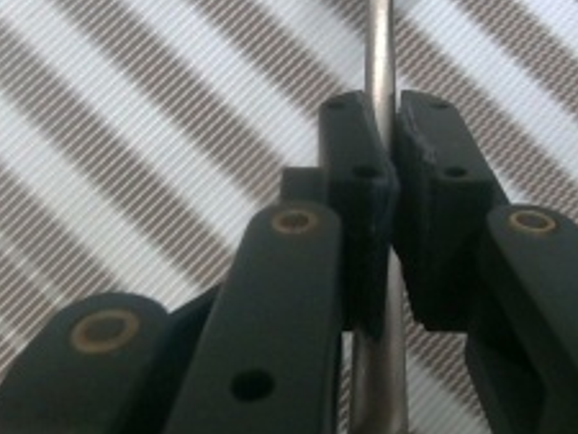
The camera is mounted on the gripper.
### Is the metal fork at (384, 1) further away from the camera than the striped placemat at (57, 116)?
No

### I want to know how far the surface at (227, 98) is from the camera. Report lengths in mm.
125

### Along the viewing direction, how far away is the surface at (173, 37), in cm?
12.6

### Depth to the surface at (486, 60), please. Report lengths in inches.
4.9

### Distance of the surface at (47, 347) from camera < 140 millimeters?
Yes

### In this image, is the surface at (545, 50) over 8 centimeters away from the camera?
Yes

